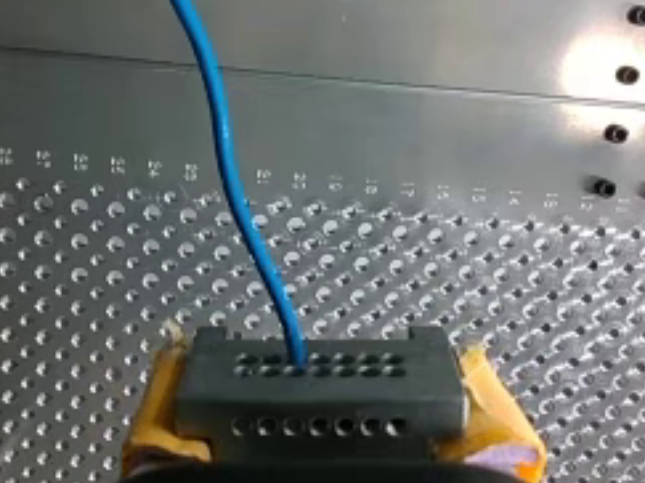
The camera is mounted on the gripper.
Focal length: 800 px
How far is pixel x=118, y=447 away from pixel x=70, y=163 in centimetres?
17.5
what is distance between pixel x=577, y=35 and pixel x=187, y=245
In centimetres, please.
23.7
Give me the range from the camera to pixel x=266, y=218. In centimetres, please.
44.5
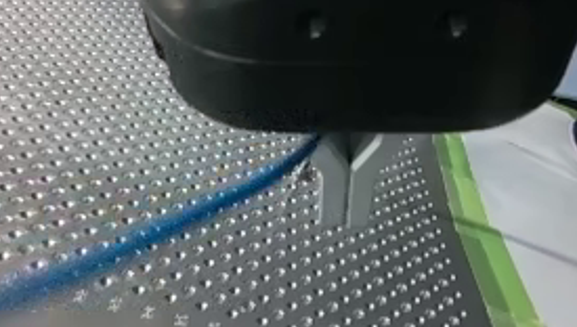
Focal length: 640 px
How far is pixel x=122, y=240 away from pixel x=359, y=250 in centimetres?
18.7
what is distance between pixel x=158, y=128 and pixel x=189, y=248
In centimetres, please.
14.5
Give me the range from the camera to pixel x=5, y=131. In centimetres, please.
46.9
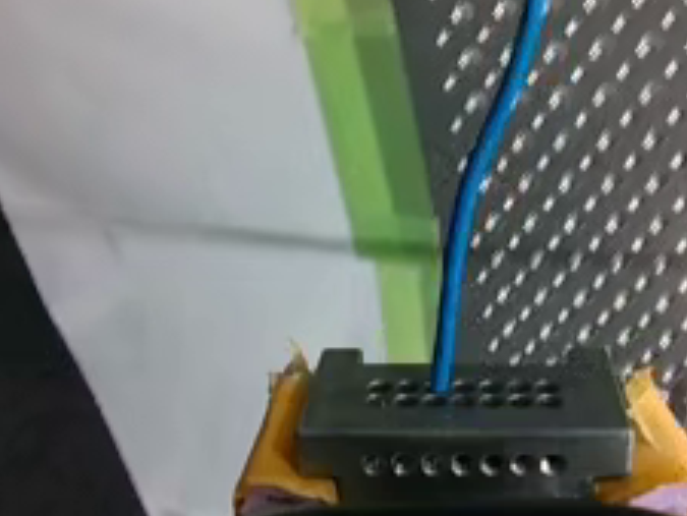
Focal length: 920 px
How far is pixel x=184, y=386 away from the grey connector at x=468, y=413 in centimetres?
52.8
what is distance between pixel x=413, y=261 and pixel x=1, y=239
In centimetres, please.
30.3
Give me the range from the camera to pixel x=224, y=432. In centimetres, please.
62.6
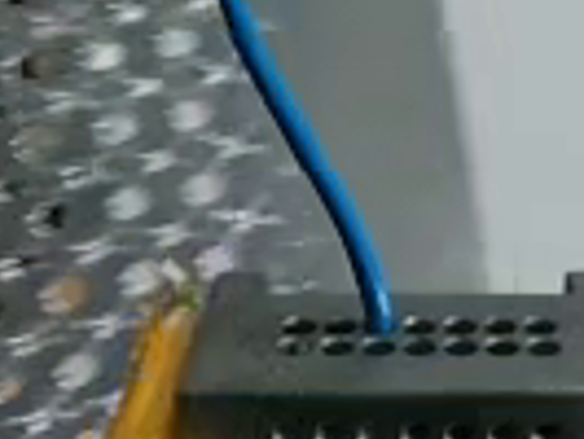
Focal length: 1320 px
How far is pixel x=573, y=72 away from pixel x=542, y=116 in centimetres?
1.5
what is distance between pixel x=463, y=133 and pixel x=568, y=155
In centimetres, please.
3.1
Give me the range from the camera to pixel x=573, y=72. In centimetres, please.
36.0
